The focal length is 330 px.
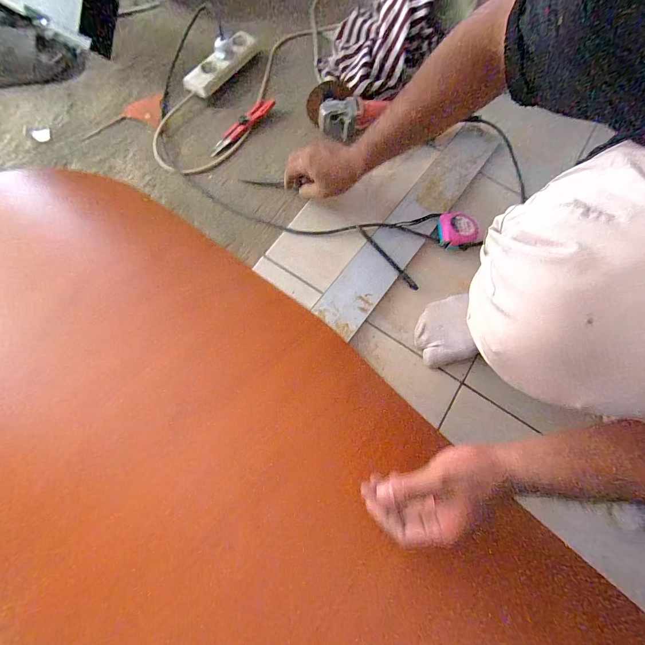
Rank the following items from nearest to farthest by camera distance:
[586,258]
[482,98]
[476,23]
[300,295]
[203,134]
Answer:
[586,258] < [476,23] < [482,98] < [300,295] < [203,134]

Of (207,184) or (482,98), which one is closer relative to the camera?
(482,98)

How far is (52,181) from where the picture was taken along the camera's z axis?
0.486 meters

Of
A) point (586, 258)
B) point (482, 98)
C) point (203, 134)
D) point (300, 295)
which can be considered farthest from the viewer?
point (203, 134)

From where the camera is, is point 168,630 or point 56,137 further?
point 56,137

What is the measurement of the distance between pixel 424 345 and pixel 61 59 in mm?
941

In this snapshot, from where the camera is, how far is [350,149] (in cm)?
49.7

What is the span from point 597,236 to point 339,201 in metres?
0.485

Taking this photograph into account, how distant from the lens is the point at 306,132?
70.1 cm

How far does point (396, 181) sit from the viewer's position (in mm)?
628

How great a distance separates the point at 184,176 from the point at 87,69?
362 mm

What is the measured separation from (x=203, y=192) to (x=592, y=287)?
0.635 m

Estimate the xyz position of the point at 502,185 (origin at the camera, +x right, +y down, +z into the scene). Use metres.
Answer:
(0.346, -0.263, 0.631)

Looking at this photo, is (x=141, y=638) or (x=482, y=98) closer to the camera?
(x=141, y=638)

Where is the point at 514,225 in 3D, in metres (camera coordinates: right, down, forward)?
(0.128, -0.065, 0.218)

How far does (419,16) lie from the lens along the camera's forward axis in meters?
0.644

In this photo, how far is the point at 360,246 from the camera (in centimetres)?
57.7

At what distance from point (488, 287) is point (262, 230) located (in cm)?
45.4

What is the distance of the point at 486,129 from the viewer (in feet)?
2.161

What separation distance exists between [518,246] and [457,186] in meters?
0.488

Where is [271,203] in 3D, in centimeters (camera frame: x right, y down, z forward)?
(-9.7, -22.8, 62.8)

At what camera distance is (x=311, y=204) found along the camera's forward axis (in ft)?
1.966

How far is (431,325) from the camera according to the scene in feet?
1.761
